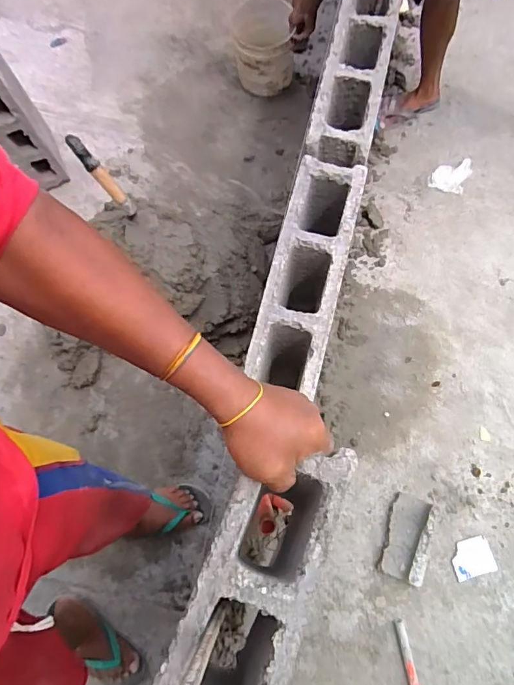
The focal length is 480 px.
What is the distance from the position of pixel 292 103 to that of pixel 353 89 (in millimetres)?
940

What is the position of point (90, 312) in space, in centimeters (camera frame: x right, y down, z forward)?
(-11.8, -2.1, 34.7)

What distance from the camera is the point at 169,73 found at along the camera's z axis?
169.2cm

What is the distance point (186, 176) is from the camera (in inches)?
60.90

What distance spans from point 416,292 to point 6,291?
1.235 metres

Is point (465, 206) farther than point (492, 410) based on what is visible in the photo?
Yes

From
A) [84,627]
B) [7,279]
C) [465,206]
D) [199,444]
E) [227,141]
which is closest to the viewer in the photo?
[7,279]

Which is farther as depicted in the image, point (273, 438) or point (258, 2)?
point (258, 2)

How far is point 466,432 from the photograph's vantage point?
49.16 inches

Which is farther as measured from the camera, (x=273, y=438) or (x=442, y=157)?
(x=442, y=157)

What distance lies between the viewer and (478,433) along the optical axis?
1.243 m

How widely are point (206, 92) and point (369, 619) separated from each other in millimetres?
1656

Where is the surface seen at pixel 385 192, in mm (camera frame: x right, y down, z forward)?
(404, -465, 1489)

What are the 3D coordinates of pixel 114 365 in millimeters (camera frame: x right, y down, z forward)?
(-394, 66, 1347)

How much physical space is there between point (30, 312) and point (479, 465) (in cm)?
119.9

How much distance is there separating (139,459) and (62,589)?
353 mm

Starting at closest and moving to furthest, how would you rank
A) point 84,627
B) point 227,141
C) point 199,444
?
point 84,627 → point 199,444 → point 227,141

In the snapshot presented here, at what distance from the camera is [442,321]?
4.438ft

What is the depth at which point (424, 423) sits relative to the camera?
4.162 ft

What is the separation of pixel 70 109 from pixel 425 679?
1.934 meters

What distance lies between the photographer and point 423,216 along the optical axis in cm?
146.2

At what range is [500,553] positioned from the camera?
1.158 metres

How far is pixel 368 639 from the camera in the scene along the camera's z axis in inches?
43.51
